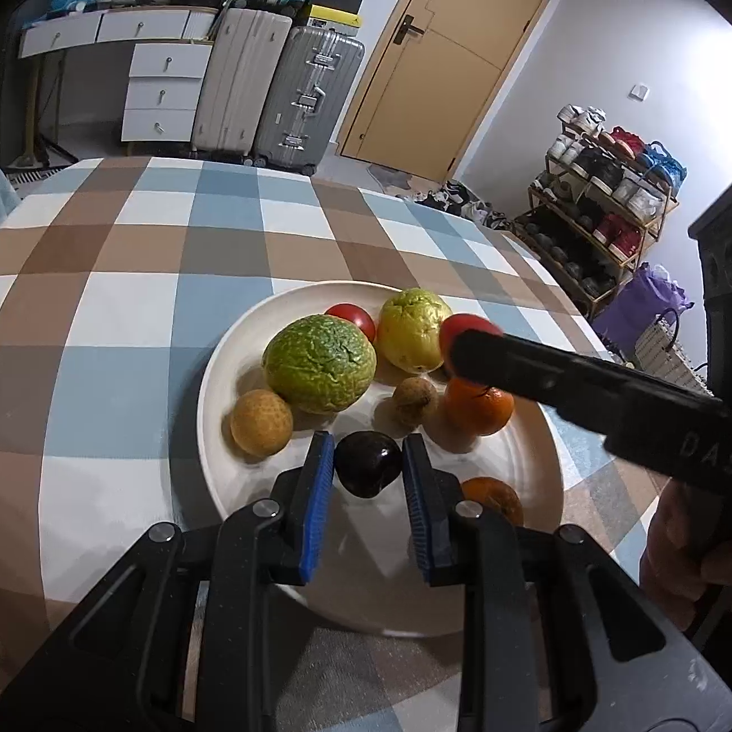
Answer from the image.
- The small dark purple round fruit at (365, 458) width (inches)?
- 1.0 in
- i need the depth for the small dark purple round fruit at (365, 458)
Give it in inches.
- 4.6 in
- Give me the range from the camera to the cream plate at (369, 585). Give it in inches.
- 4.8 in
